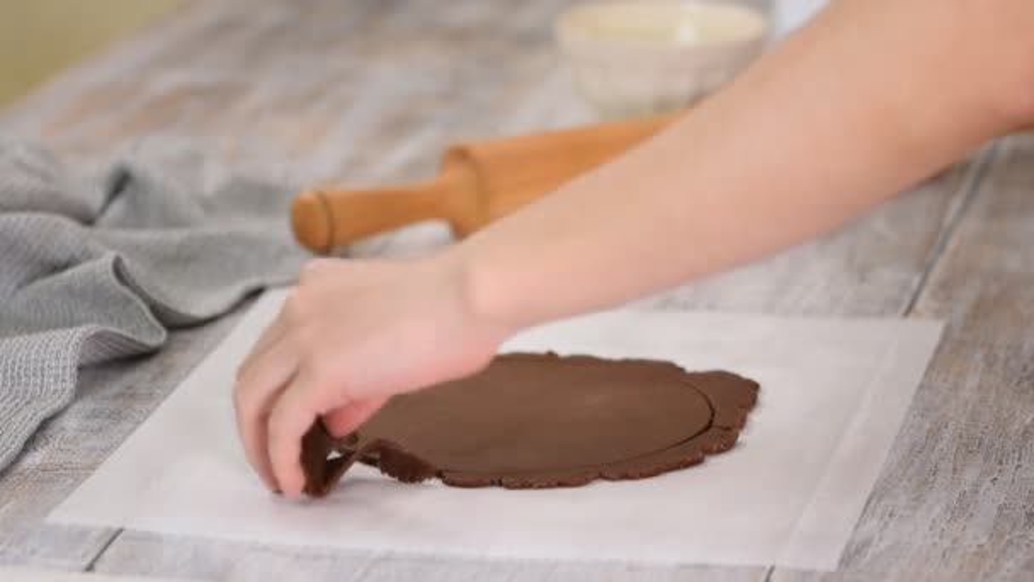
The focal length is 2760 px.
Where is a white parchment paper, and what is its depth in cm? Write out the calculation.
Pixel: (587, 523)
Edges: (56, 509), (900, 421)
Size in pixels = √((900 - 56)² + (509 - 421)²) = 849 px
Real size ≈ 37.0 cm
Depth = focal length × real size / size in pixels = 2760 × 37.0 / 849 = 120.3 cm
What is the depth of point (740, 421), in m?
1.250
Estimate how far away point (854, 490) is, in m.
1.178
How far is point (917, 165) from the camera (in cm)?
105.2
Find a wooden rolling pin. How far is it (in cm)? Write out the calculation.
Pixel: (465, 182)
Edges: (295, 233), (672, 118)
Size in pixels = √((672 - 295)² + (233 - 118)²) = 394 px
Real size ≈ 21.9 cm
Depth = focal length × real size / size in pixels = 2760 × 21.9 / 394 = 153.4 cm
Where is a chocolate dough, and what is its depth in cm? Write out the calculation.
Pixel: (543, 426)
Edges: (305, 450), (754, 402)
Size in pixels = √((754 - 305)² + (450 - 402)²) = 452 px
Real size ≈ 20.4 cm
Depth = focal length × real size / size in pixels = 2760 × 20.4 / 452 = 124.6 cm
